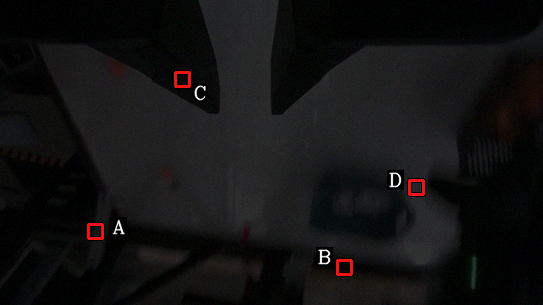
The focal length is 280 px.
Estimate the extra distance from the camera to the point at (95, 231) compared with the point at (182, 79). 18.5 inches
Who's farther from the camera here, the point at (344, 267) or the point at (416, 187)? the point at (344, 267)
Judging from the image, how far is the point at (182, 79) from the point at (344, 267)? 25.4 inches
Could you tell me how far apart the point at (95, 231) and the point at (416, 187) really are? 23.9 inches
